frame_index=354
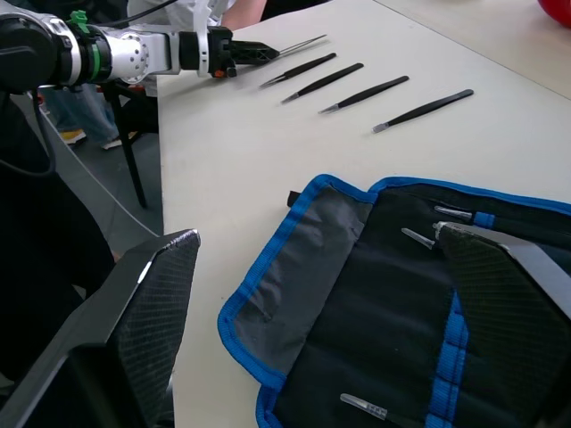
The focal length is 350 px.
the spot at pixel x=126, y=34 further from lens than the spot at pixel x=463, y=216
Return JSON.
{"estimate": true}
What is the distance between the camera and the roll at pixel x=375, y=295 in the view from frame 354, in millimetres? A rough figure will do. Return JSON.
{"estimate_mm": 208}
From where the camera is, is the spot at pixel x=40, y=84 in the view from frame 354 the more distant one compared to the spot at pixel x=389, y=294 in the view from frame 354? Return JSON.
{"estimate": true}
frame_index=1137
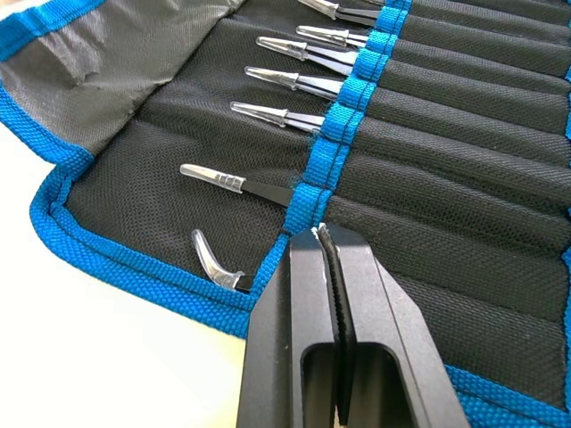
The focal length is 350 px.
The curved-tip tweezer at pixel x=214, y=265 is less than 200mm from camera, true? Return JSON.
{"estimate": true}
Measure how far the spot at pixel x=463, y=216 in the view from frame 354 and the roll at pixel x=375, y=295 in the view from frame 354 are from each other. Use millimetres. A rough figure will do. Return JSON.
{"estimate_mm": 84}
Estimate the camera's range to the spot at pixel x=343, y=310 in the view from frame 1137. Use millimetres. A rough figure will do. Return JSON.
{"estimate_mm": 62}
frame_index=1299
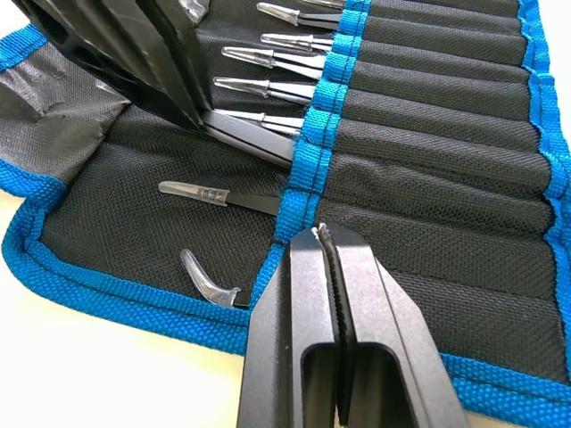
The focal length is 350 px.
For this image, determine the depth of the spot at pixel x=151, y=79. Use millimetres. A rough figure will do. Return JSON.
{"estimate_mm": 106}
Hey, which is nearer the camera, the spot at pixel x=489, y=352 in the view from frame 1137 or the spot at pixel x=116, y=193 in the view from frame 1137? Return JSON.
{"estimate": "spot at pixel x=489, y=352 in the view from frame 1137"}
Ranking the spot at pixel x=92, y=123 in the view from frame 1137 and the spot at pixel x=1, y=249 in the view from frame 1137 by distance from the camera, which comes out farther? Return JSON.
{"estimate": "spot at pixel x=92, y=123 in the view from frame 1137"}
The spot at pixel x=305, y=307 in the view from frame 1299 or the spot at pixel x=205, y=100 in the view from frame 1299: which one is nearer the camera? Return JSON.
{"estimate": "spot at pixel x=305, y=307 in the view from frame 1299"}
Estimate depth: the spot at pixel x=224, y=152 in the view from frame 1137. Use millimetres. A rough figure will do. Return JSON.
{"estimate_mm": 135}
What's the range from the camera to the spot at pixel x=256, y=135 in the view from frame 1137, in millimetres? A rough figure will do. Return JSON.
{"estimate_mm": 131}
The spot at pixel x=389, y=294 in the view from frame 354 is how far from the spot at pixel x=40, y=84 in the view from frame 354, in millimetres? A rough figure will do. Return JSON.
{"estimate_mm": 365}
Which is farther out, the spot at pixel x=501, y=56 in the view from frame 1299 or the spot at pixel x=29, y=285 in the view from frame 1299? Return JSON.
{"estimate": "spot at pixel x=501, y=56 in the view from frame 1299"}
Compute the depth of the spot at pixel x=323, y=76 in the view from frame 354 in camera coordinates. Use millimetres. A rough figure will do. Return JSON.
{"estimate_mm": 432}
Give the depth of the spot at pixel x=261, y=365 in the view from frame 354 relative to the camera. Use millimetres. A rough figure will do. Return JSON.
{"estimate_mm": 193}
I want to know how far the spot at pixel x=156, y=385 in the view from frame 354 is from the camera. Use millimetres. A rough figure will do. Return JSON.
{"estimate_mm": 69}
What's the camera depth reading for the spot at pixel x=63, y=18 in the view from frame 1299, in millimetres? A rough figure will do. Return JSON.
{"estimate_mm": 97}
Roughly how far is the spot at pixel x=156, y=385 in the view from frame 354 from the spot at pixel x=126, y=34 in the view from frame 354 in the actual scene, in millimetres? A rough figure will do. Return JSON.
{"estimate_mm": 448}
